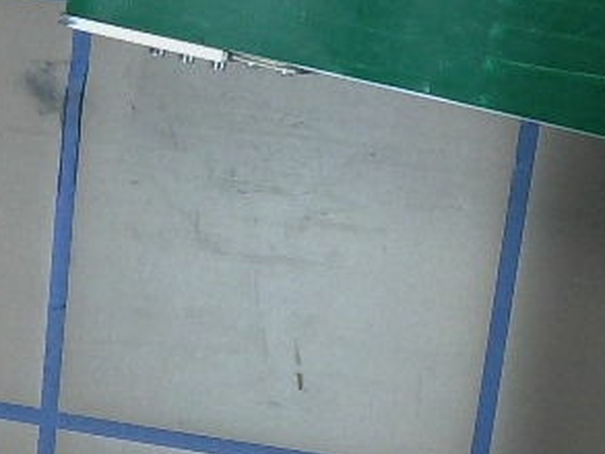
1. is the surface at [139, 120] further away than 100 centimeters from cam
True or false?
false
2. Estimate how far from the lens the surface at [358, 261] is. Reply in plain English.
In camera coordinates, the surface at [358, 261] has a depth of 51.8 centimeters.
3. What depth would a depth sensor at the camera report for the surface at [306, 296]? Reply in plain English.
In camera coordinates, the surface at [306, 296] has a depth of 52.7 centimeters.
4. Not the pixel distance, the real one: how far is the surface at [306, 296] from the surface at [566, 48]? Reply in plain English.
A string stretched from the surface at [306, 296] to the surface at [566, 48] would measure 20.2 centimeters.
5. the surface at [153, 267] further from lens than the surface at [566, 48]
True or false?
true
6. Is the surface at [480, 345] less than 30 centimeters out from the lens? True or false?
false
